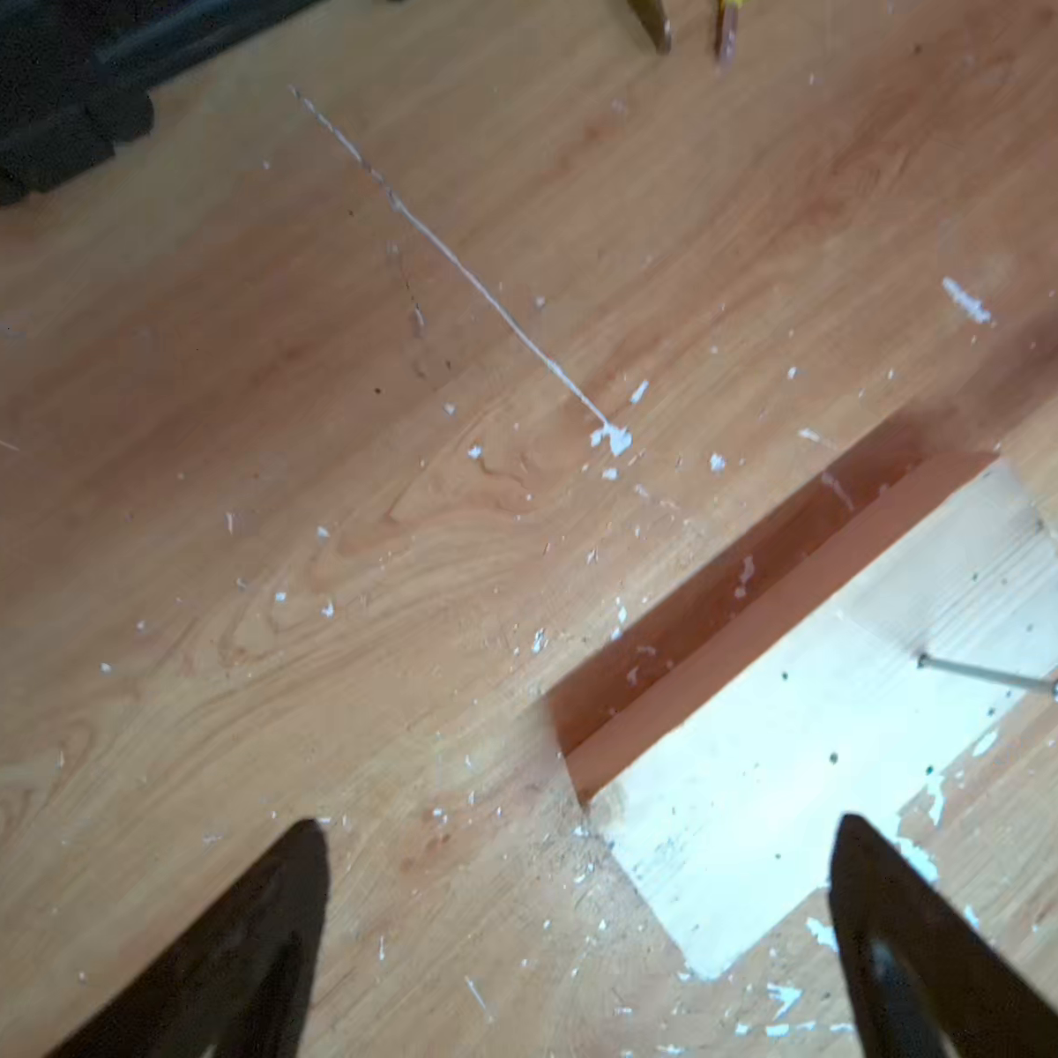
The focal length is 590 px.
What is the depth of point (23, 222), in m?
0.211
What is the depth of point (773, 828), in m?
0.214
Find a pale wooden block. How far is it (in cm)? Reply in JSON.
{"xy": [713, 784], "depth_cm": 21.0}
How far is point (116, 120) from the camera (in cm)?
19.7
